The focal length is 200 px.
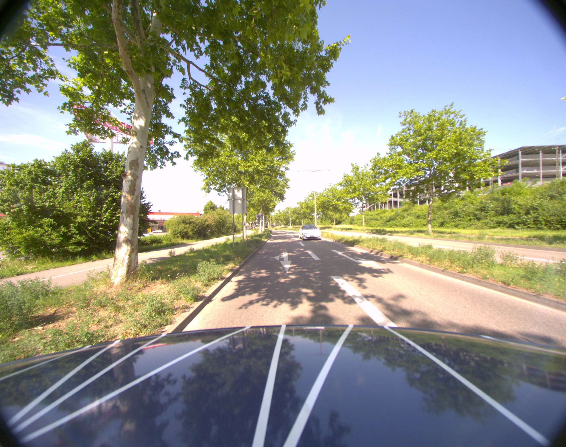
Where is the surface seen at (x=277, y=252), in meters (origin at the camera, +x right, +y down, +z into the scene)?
(-0.41, 1.65, 12.24)

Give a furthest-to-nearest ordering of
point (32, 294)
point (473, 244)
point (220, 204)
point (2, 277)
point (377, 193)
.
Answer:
point (220, 204)
point (377, 193)
point (473, 244)
point (2, 277)
point (32, 294)

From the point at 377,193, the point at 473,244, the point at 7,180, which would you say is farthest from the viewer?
the point at 377,193

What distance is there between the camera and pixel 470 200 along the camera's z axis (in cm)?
3351

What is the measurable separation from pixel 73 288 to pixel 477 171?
24244mm

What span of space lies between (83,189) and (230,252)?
933 centimetres

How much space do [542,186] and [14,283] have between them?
46462 mm

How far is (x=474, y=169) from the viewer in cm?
1558

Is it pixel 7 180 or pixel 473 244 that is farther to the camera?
pixel 473 244

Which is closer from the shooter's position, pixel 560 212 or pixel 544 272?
pixel 544 272

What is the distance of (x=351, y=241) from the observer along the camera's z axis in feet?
45.1

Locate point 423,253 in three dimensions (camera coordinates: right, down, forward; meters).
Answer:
(5.13, 1.03, 7.28)

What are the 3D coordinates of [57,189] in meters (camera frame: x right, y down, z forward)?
(-12.36, -1.98, 10.82)

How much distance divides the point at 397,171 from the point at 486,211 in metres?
18.9

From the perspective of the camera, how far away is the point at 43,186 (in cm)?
1100

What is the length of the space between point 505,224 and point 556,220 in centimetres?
420

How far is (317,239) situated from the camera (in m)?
20.8

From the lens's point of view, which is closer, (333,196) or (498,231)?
(498,231)

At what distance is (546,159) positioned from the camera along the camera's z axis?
55354 millimetres

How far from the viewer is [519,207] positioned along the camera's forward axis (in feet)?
74.8

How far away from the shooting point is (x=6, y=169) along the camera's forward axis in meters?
10.4

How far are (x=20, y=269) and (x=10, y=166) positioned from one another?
7002 millimetres

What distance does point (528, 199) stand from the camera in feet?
77.9
